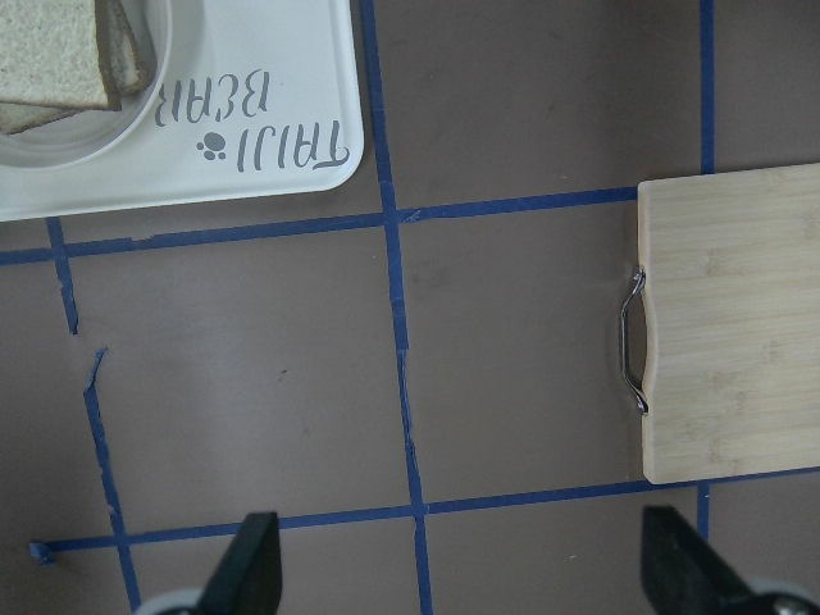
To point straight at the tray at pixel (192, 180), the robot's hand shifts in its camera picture up.
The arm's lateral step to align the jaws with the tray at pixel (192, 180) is 6.7 inches left.
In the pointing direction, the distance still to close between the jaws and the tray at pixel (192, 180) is 10.9 inches.
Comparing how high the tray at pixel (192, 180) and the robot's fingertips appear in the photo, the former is higher.
